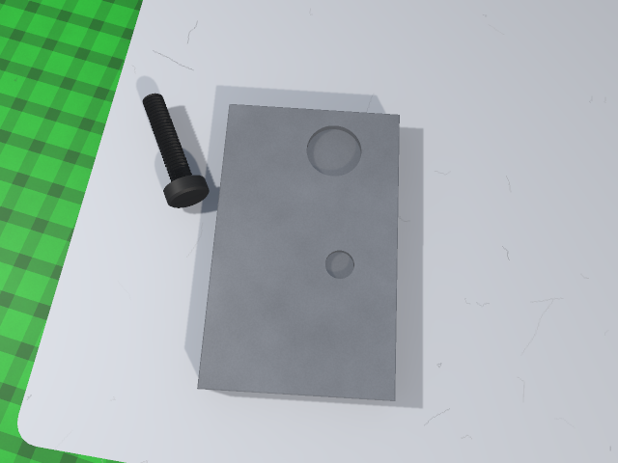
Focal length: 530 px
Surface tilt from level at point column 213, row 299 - 0°
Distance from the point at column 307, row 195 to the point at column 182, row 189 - 6 cm
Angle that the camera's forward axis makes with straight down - 16°
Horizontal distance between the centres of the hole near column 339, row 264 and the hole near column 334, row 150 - 6 cm
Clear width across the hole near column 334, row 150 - 3 cm
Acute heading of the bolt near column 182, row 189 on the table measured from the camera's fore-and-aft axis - 26°
